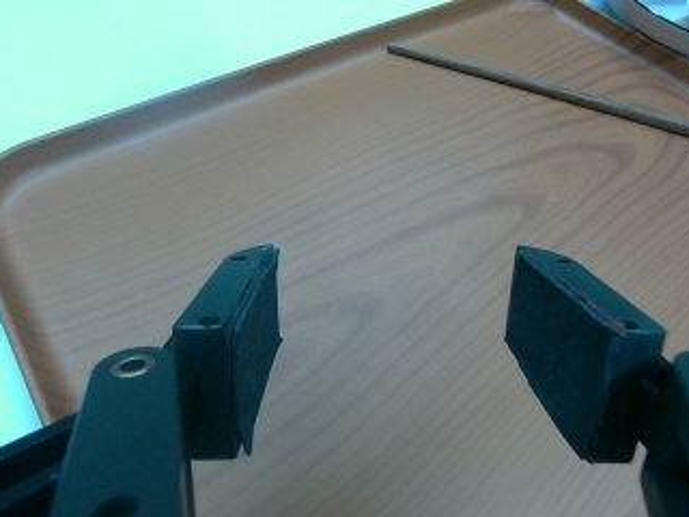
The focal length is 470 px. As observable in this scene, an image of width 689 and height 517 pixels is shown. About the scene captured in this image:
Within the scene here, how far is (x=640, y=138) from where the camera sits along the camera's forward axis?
258 mm

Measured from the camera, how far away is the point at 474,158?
0.238 meters

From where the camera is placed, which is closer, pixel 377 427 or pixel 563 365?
pixel 563 365

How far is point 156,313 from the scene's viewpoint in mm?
175

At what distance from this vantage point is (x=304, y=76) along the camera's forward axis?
0.860 feet

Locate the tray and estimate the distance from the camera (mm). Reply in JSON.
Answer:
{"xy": [31, 184], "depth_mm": 205}

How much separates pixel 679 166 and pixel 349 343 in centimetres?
20.8

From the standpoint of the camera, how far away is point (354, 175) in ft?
0.735

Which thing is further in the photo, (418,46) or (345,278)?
(418,46)

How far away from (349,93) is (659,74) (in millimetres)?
204

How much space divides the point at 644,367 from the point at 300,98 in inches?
8.72

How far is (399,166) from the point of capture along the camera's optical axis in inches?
9.06

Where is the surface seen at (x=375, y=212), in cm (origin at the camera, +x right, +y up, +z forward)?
(1.4, 2.1, 21.2)

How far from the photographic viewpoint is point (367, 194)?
0.218 meters

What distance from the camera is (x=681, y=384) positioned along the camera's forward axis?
2.51 inches

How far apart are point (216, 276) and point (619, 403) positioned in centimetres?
7.2

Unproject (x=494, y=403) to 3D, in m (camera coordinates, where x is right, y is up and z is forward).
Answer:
(0.054, -0.052, 0.166)

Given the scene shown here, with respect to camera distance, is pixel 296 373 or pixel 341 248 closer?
pixel 296 373
